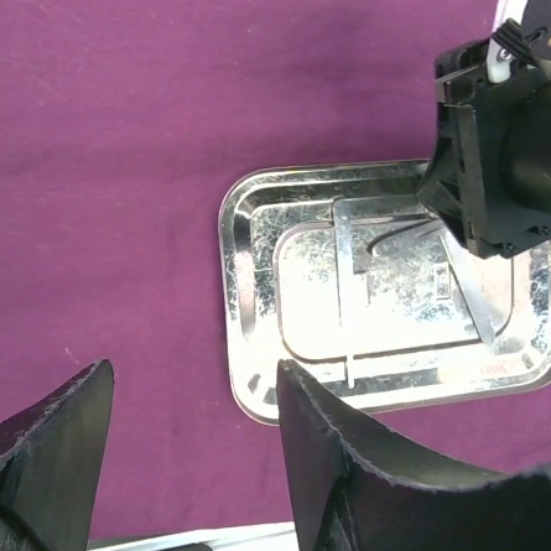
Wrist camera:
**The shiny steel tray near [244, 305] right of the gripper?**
Yep

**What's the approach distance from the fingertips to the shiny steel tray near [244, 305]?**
Around 11.8 cm to go.

